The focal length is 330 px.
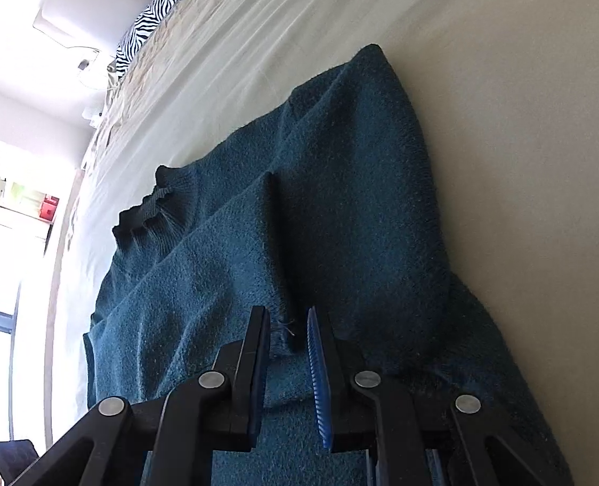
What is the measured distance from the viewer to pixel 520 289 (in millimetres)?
97

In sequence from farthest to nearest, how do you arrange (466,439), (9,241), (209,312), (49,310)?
1. (9,241)
2. (49,310)
3. (209,312)
4. (466,439)

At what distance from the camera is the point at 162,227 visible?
28.6cm

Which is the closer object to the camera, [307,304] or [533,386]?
[533,386]

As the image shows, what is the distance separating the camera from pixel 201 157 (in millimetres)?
297

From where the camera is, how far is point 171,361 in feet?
0.70

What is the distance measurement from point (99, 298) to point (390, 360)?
0.40 meters

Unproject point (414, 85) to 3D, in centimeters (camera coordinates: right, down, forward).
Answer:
(6.2, -8.2, 15.2)

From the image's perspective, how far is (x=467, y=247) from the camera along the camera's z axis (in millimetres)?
115

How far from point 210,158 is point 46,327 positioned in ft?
5.61

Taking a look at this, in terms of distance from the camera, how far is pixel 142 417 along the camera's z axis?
0.06 metres

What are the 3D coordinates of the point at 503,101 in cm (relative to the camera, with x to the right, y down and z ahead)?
(9.1, -6.1, 11.5)

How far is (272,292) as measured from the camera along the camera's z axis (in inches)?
6.11

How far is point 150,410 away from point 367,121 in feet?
0.49

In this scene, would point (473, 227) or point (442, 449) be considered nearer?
point (442, 449)

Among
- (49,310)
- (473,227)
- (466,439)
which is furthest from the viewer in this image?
(49,310)

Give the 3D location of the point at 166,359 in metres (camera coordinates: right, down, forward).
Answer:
(-0.099, 0.088, 0.222)

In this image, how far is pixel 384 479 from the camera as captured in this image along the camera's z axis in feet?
0.15

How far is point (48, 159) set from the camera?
5.489ft

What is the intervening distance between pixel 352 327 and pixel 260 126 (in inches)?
6.20

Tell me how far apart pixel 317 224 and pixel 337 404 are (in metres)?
0.10

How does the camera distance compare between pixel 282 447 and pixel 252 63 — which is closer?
pixel 282 447

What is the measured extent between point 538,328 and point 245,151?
0.21m
